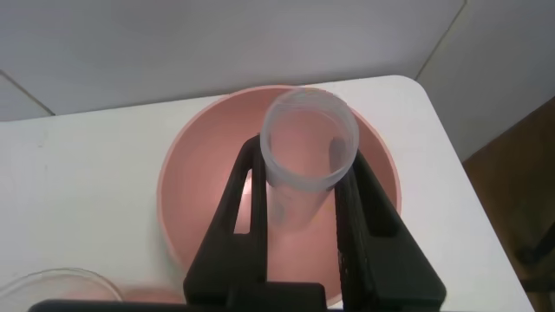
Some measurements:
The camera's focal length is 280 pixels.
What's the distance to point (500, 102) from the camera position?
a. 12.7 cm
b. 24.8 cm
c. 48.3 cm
c
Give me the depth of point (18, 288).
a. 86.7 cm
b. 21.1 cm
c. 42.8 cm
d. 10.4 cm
b
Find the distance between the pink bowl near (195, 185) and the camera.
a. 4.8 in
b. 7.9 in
b
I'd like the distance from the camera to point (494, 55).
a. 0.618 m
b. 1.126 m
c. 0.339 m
c
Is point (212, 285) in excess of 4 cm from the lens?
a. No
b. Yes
b
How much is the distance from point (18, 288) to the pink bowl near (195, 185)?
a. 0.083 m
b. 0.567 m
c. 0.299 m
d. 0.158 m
d
